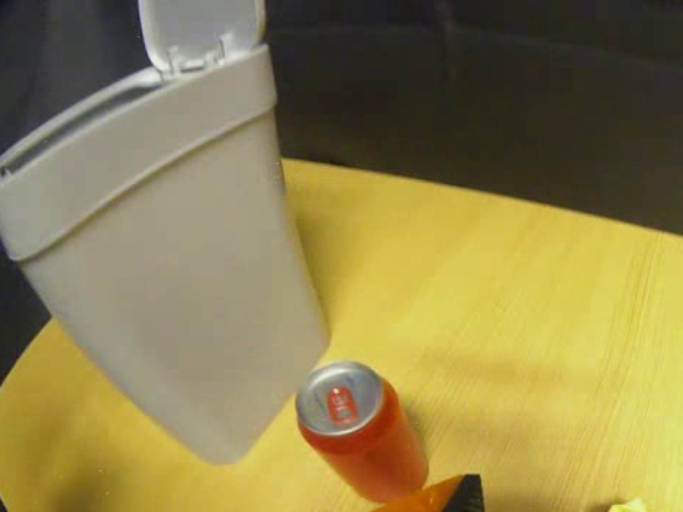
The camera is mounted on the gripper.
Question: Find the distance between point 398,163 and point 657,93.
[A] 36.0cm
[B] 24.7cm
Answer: A

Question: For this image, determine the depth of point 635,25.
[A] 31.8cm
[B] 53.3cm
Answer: A

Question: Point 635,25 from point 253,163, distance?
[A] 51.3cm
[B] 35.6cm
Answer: B

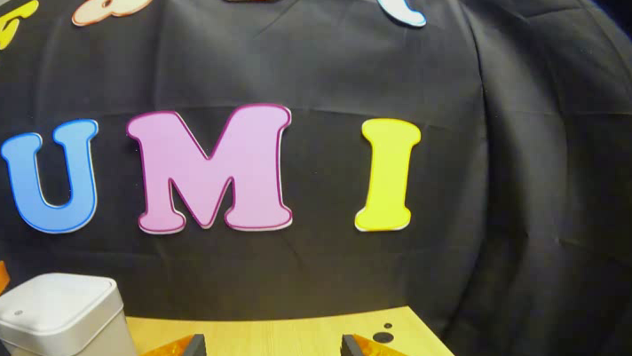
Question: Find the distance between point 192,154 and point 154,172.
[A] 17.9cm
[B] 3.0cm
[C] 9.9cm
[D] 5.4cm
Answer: C

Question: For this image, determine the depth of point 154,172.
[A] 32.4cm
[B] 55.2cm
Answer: B

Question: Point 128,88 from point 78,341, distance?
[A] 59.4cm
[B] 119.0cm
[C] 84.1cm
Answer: A

